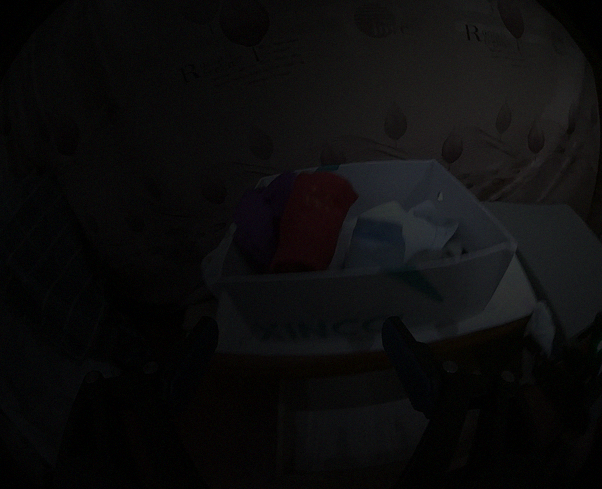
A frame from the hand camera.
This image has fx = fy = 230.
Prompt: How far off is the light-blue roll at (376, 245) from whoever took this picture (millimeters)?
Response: It's roughly 195 mm from the lens.

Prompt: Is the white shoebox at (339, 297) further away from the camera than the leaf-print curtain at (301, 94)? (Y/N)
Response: N

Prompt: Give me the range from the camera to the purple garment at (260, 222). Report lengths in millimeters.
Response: Approximately 236 mm.

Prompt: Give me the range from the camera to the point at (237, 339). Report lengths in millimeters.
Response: Somewhere near 273 mm.

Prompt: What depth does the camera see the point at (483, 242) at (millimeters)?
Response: The point at (483, 242) sits about 211 mm away.

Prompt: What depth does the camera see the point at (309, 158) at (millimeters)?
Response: The point at (309, 158) sits about 485 mm away.

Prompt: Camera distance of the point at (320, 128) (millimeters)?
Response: Looks like 428 mm.

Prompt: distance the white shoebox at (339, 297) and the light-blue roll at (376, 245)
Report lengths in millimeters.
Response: It's about 56 mm.

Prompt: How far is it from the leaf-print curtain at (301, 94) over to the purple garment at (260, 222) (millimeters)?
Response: About 313 mm.

